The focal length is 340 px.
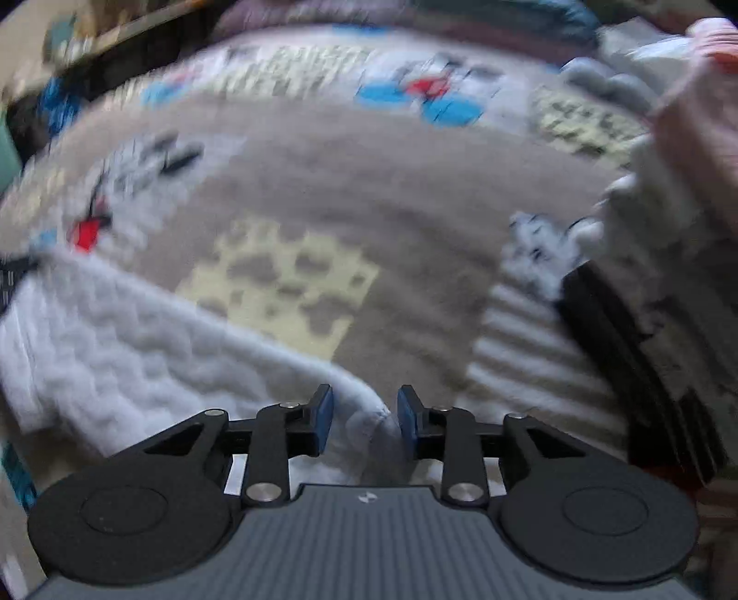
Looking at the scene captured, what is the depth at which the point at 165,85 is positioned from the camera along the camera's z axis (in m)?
0.592

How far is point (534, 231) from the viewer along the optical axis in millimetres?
257

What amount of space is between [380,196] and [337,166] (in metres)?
0.064

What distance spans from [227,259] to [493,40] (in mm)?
879

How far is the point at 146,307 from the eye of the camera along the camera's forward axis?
8.25 inches

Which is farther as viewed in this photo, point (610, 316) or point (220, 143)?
point (220, 143)

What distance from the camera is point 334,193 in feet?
0.944

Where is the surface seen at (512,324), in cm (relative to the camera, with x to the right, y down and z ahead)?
(9.6, 0.8, 21.2)

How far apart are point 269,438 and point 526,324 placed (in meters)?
0.188

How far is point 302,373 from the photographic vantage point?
165mm

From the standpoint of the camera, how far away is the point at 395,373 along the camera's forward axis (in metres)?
0.197

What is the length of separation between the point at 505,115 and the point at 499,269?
29.0 centimetres

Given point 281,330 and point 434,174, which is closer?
point 281,330

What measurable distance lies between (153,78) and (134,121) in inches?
16.16

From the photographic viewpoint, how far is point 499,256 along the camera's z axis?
243 millimetres

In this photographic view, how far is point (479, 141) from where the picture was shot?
33.8 cm

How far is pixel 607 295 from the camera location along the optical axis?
184 millimetres

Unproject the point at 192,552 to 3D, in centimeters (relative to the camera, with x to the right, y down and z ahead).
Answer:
(-2.6, 3.6, 3.7)

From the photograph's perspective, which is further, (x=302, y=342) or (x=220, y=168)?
(x=220, y=168)

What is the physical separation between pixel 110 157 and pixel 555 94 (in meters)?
0.769

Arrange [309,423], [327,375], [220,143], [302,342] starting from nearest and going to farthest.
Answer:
[309,423] → [327,375] → [302,342] → [220,143]

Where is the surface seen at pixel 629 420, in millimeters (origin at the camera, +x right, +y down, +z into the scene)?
(169, 70, 164)

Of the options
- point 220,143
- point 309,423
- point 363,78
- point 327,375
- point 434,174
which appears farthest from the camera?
point 363,78
